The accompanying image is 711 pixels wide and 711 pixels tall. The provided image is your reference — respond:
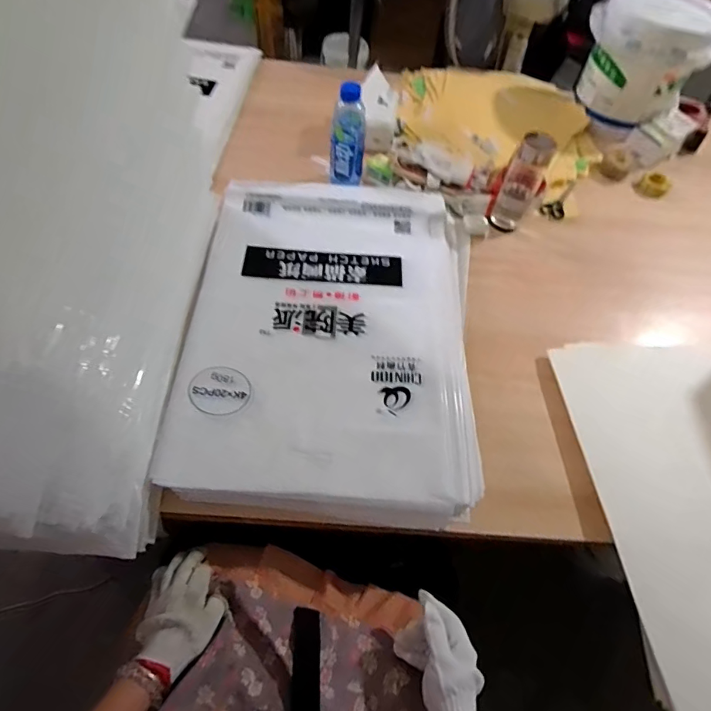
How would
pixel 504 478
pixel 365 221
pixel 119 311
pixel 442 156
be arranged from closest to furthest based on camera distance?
pixel 119 311 < pixel 504 478 < pixel 365 221 < pixel 442 156

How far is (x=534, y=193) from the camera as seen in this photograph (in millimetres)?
878

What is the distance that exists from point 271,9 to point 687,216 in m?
2.082

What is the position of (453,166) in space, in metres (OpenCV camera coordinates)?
(0.205, -0.395, 0.953)

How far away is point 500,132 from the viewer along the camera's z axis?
1.089 metres

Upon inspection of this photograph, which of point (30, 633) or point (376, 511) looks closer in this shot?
point (376, 511)

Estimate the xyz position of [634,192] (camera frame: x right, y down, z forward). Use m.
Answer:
(0.633, -0.369, 1.035)

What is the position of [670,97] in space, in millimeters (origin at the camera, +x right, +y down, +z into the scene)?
(724, -594, 1050)

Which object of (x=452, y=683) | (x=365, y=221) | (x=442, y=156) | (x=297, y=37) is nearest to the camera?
(x=452, y=683)

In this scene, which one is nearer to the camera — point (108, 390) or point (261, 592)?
point (108, 390)

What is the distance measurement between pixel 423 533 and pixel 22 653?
114.4 cm

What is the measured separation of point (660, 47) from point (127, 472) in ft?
4.206

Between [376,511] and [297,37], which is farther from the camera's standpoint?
[297,37]

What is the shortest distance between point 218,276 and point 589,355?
0.639 meters

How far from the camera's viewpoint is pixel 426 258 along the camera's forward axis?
82.5 centimetres

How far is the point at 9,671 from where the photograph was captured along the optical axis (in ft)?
3.612

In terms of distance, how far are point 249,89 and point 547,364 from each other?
3.024 feet

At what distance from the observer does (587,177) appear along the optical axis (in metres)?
1.041

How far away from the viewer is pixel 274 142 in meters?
1.057

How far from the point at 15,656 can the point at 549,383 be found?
138.5 centimetres

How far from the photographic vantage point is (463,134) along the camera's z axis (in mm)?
1022

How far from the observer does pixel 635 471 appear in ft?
2.107

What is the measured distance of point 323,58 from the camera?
2.233 metres
